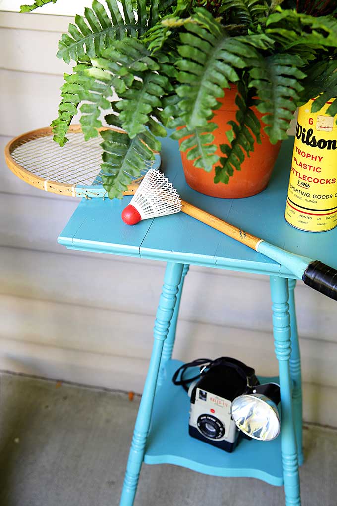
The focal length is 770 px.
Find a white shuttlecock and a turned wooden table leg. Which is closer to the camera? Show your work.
White shuttlecock: at (152, 199), depth ≈ 101.4 cm
Turned wooden table leg: at (295, 372), depth ≈ 142.4 cm
Depths: 101.4 < 142.4
Closer: white shuttlecock
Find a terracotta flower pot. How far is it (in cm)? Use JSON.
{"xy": [249, 167], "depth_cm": 101.9}
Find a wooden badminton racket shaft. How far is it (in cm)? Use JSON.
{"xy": [219, 224], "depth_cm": 99.9}
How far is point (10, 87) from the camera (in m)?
1.383
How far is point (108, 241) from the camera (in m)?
0.991
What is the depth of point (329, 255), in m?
0.972
